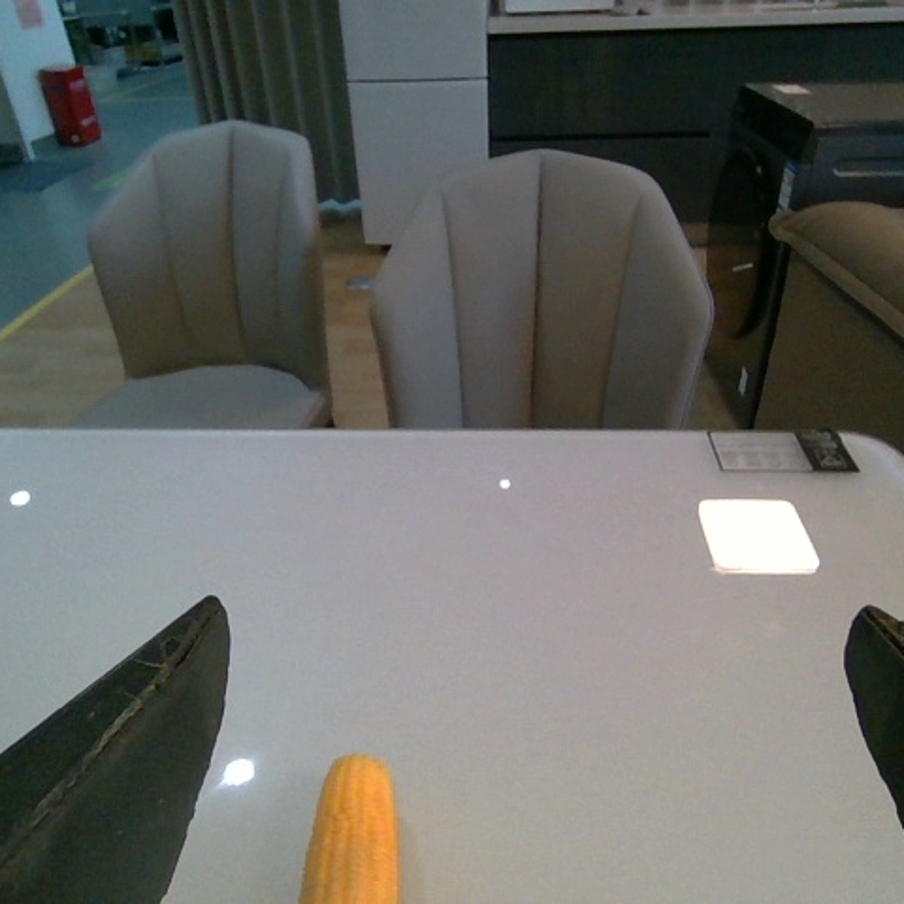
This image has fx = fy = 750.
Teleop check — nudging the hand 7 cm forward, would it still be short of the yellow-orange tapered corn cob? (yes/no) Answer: yes
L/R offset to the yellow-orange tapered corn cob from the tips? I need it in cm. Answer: left: 6.7 cm
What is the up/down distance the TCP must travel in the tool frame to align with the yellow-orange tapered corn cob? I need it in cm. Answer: down: 27.4 cm
